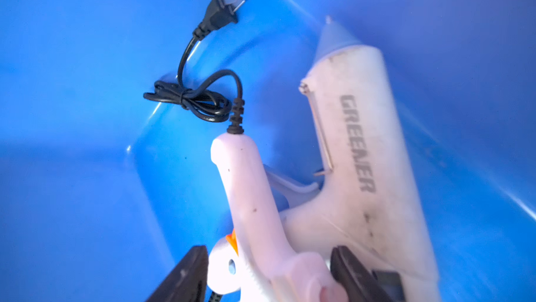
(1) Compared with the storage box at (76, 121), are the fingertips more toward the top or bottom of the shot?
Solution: bottom
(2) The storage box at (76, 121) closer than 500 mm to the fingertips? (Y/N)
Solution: Y
